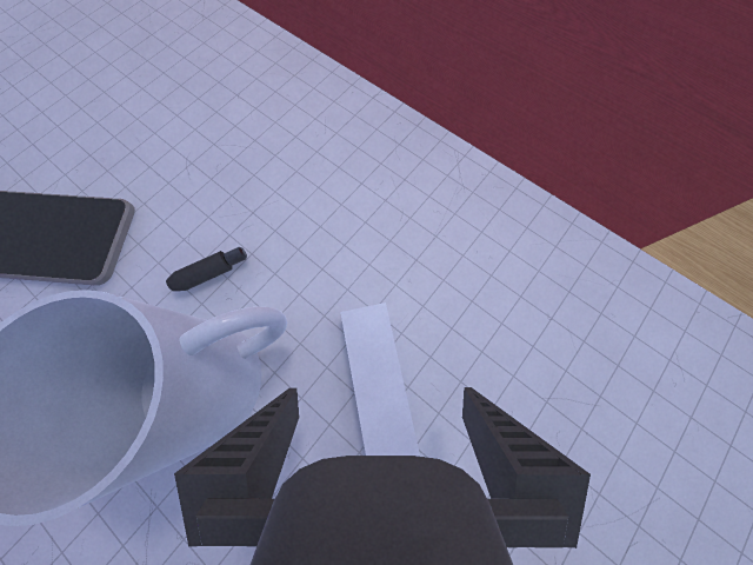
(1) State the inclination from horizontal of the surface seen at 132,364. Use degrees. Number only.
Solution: 90
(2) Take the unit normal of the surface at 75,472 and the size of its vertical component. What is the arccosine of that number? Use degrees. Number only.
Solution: 90
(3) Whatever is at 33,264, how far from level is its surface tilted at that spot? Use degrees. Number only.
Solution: 0
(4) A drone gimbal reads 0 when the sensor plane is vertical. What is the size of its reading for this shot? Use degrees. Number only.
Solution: 74
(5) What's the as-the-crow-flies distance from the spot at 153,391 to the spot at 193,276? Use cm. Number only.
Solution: 11
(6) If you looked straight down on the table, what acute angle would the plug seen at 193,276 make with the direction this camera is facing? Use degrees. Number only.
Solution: 66
